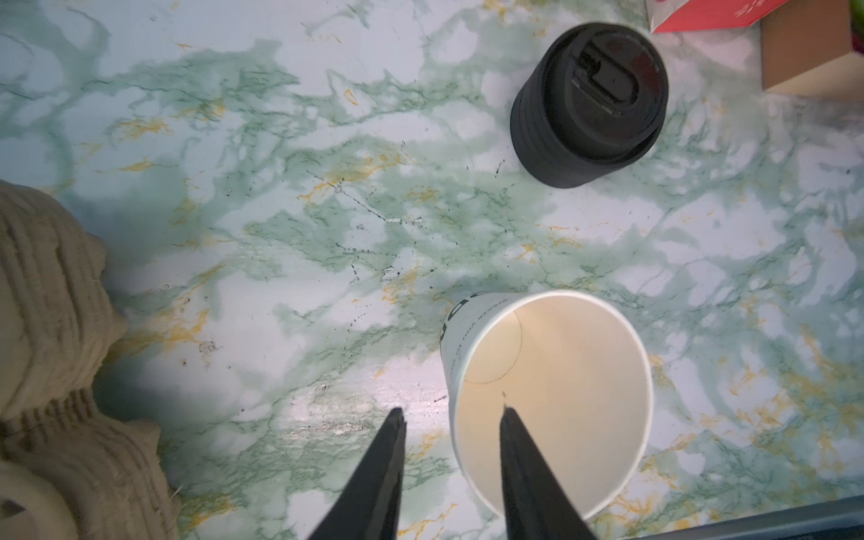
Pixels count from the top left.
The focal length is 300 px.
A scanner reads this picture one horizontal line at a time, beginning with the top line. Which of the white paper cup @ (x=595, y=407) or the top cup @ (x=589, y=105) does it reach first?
the top cup
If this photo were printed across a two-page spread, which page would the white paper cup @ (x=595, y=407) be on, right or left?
right
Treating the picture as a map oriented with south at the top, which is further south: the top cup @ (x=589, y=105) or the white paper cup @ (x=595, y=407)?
the top cup
